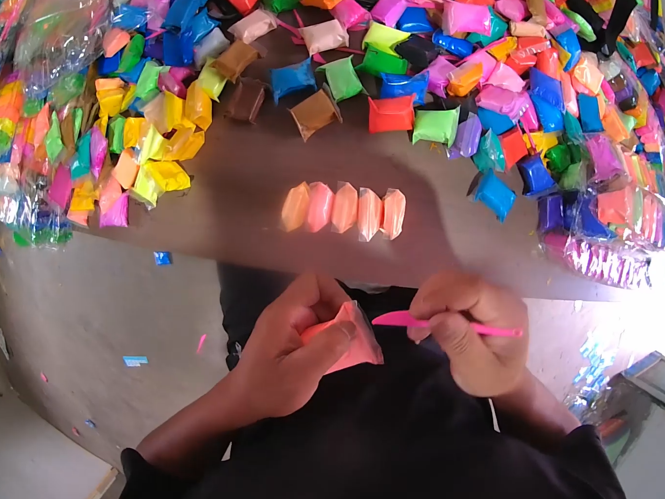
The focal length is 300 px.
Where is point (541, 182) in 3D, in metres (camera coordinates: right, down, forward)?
(0.281, -0.088, 0.323)

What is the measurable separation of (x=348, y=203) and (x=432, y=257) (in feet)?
0.45

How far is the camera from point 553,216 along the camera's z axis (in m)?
0.34

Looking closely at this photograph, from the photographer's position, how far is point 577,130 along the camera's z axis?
30.1cm

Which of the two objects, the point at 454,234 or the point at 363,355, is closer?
the point at 363,355

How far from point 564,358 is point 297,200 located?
153.3cm

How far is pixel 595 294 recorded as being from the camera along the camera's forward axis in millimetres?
376

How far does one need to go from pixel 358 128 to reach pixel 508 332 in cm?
28.4

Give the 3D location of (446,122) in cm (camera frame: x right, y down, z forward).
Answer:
(13.1, -14.6, 30.6)

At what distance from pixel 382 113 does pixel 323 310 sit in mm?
229

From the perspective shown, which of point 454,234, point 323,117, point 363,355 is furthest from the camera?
point 454,234

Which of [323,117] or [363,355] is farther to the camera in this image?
[323,117]

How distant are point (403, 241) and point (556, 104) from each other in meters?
0.30

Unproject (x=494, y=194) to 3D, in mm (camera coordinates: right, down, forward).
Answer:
(205, -69, 335)

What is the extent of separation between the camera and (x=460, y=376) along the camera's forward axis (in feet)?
0.62

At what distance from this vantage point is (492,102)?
1.013 feet

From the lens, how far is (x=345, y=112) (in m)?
0.34

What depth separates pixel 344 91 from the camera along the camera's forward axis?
0.32 m

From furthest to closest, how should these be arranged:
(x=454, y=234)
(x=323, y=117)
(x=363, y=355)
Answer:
(x=454, y=234), (x=323, y=117), (x=363, y=355)

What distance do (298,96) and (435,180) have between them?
0.20m

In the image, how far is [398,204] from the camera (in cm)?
31.0

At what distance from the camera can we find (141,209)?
0.37 metres
